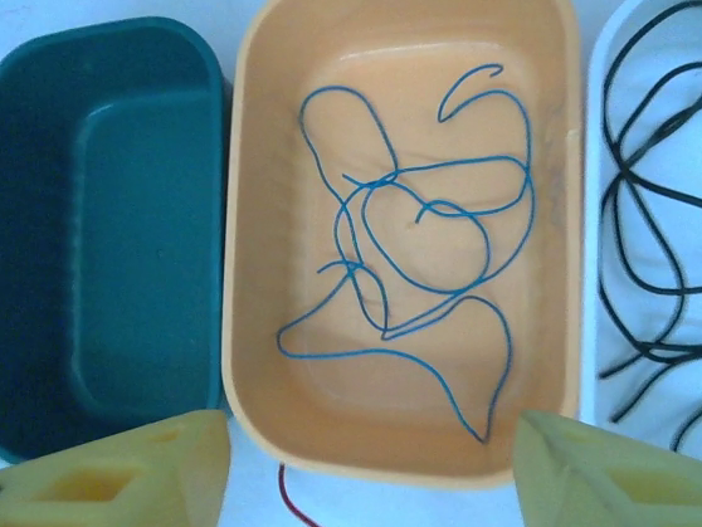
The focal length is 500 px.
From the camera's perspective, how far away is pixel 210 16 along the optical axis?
33.6cm

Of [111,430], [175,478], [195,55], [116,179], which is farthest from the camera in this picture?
[116,179]

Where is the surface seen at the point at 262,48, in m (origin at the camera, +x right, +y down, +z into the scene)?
(-0.046, -0.113, 0.259)

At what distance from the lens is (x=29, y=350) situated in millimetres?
317

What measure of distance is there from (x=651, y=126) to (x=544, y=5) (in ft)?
0.285

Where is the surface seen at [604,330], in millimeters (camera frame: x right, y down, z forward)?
(131, 34, 250)

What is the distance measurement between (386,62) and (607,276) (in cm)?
17.4

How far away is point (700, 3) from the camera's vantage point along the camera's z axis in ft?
0.692

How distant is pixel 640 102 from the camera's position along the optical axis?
0.817 feet

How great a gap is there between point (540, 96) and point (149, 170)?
0.825ft

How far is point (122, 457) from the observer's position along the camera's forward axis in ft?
0.242

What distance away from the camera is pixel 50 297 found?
1.093 feet

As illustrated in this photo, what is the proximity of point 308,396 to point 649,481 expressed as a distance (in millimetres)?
232

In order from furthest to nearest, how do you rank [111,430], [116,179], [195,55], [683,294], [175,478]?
1. [116,179]
2. [111,430]
3. [195,55]
4. [683,294]
5. [175,478]

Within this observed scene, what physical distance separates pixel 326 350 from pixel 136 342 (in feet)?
0.437

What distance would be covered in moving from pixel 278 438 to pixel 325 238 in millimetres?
117

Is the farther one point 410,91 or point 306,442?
point 410,91

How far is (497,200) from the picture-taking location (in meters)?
0.272

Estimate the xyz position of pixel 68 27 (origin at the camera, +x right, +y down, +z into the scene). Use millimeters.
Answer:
(-210, -176, 369)

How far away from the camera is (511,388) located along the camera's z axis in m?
0.263

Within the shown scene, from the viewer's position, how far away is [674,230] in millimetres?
247

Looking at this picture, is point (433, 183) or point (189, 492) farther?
point (433, 183)

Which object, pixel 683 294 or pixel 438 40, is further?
pixel 438 40
